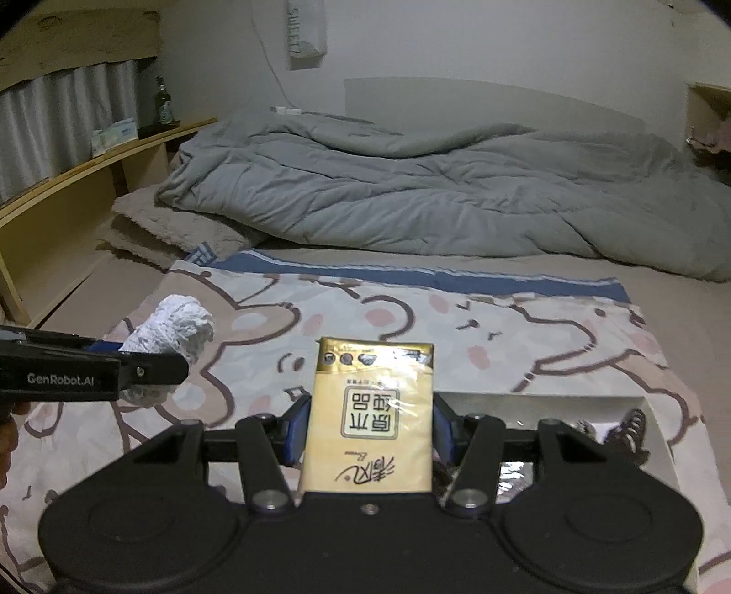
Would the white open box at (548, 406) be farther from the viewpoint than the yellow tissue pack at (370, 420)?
yes
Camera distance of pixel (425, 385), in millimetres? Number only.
123
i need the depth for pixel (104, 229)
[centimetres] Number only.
75
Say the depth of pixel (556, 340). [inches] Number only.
19
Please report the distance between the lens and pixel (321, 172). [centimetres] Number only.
83
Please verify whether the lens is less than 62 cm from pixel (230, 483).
yes
